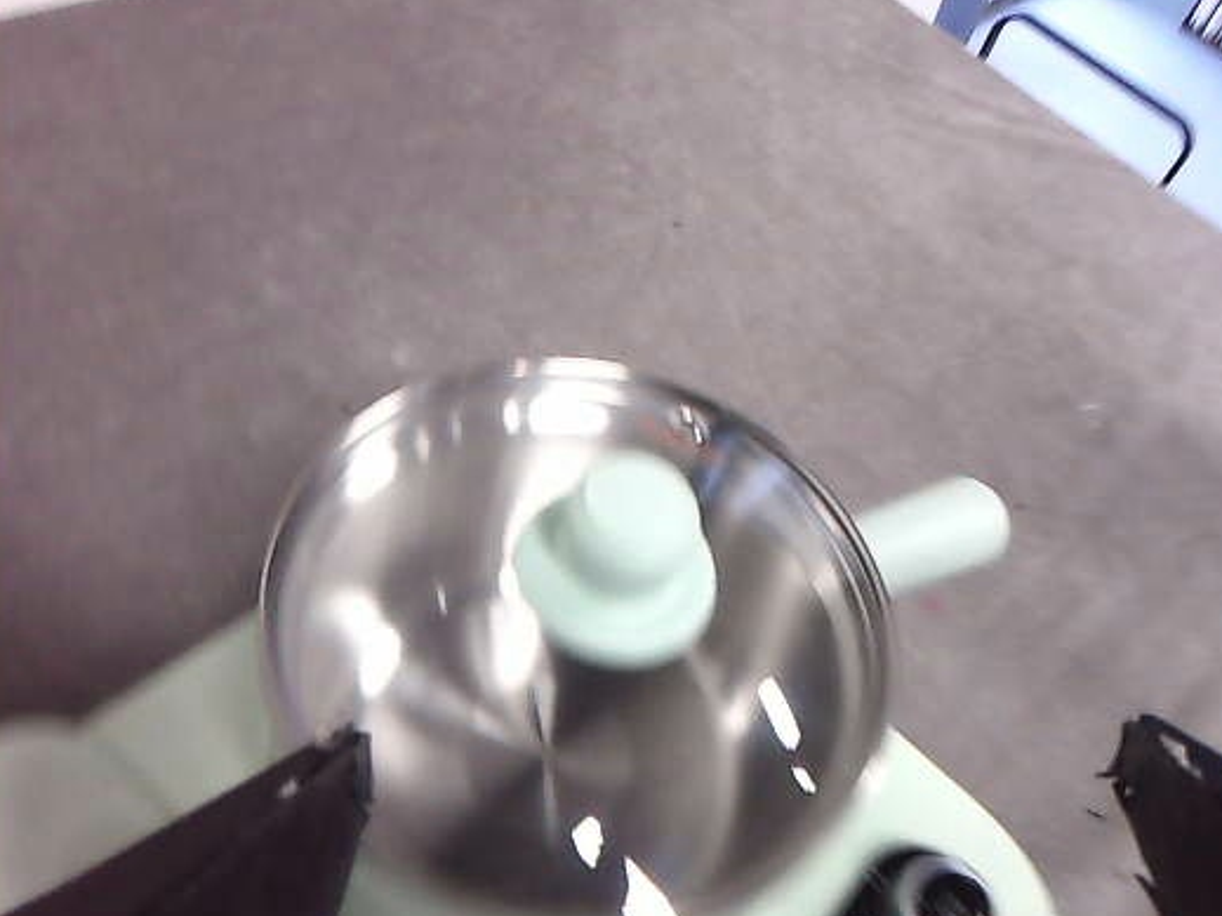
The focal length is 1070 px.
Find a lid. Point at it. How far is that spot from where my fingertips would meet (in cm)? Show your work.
Where the fingertips would meet: at (756, 754), depth ≈ 12.3 cm
Lid: at (566, 773), depth ≈ 24.6 cm
Ahead = object depth - fingertip depth = 24.6 - 12.3 = 12.3 cm
Right of the fingertips ≈ -4.3 cm
Down from the fingertips ≈ 3.4 cm
Straight-line distance = √(ahead² + right² + down²) = √(12.3² + (-4.3)² + 3.4²) = 13.5 cm
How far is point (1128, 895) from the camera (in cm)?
43.1
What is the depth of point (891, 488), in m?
0.529
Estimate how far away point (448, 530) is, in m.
0.280
